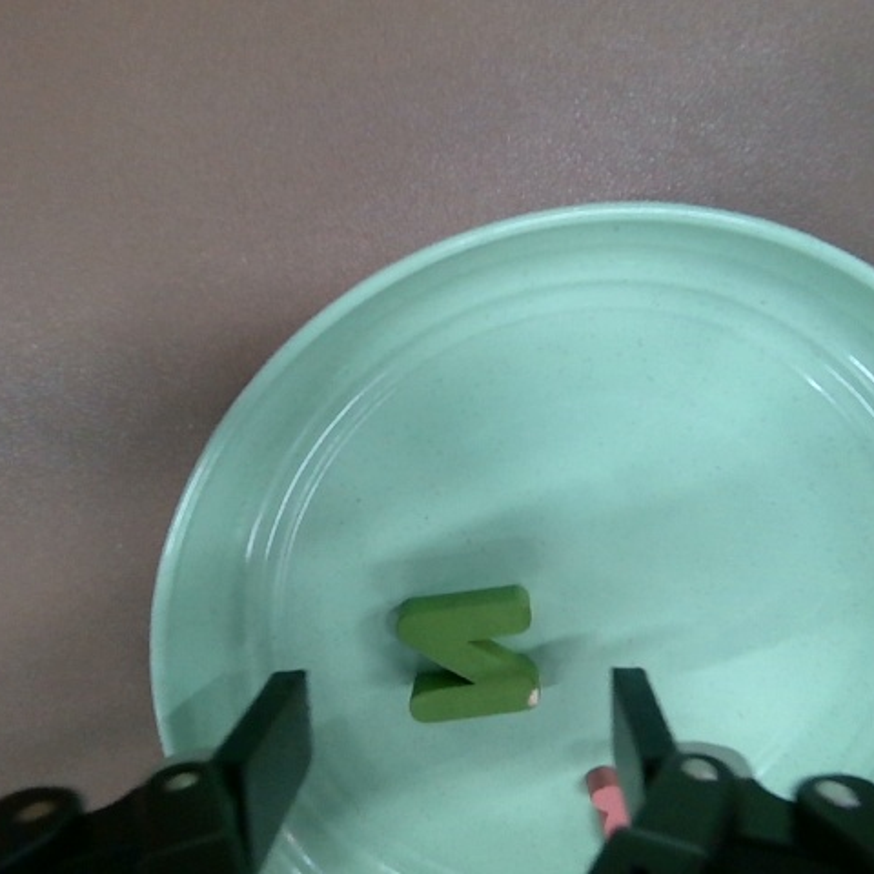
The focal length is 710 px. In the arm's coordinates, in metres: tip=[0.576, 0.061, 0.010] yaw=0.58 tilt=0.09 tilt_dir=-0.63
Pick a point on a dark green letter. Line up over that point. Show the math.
Dark green letter: pixel (470, 654)
Where the gripper would land: (458, 686)
Offset right in the picture ≈ 0.003 m
Offset up in the picture ≈ 0.009 m
Picture right, in the arm's axes = (cos(yaw), sin(yaw)) = (cos(0.58), sin(0.58)) = (0.836, 0.548)
Picture up, in the arm's axes = (-sin(yaw), cos(yaw)) = (-0.548, 0.836)
Move = offset right × picture right + offset up × picture up = 0.003 × (0.836, 0.548) + 0.009 × (-0.548, 0.836) = (-0.002, 0.009) m
Goal = tip + move = (0.576, 0.061) + (-0.002, 0.009) = (0.574, 0.070) m
Distance to move = √((-0.002)² + 0.009²) = 0.009 m
Lined up to begin with (within 0.02 m)? 0.009 < 0.02, so yes
